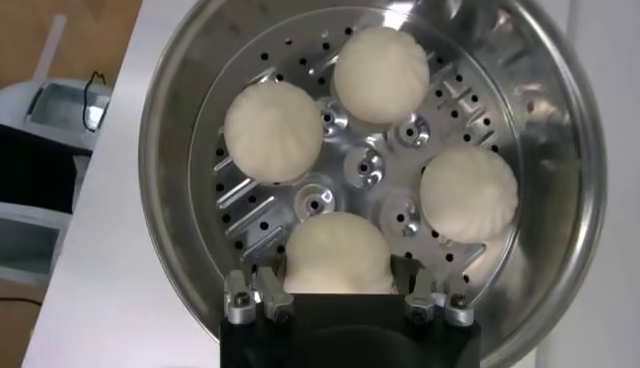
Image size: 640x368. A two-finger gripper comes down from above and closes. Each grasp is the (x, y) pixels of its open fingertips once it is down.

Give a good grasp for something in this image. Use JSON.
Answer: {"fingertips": [[223, 155], [329, 120]]}

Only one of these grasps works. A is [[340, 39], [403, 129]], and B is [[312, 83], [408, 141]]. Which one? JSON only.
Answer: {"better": "A", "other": "slips"}

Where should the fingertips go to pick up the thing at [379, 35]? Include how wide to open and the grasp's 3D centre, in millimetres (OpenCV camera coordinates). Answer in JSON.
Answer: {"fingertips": [[330, 52], [427, 108]], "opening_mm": 90, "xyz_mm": [45, -86, 267]}

